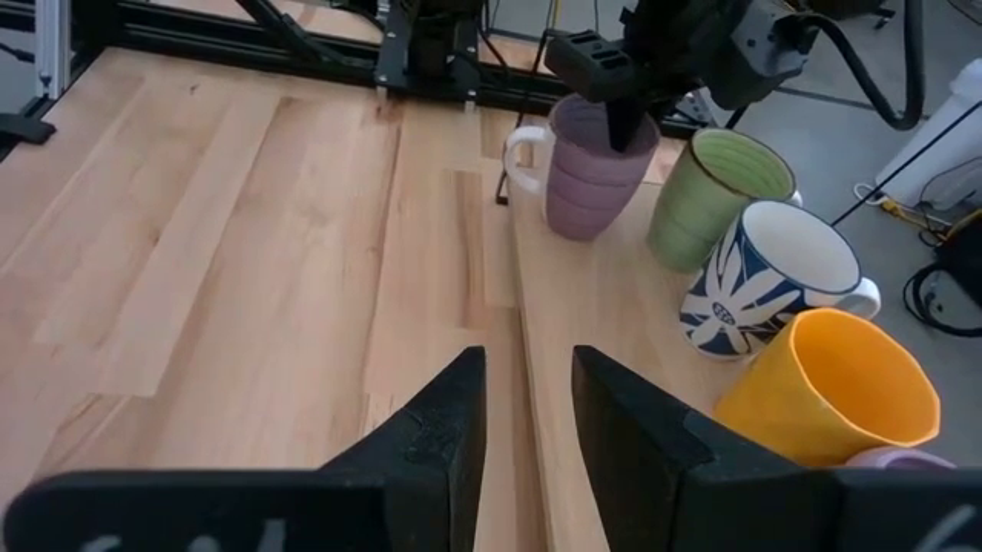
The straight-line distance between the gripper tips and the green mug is 31.7 centimeters.
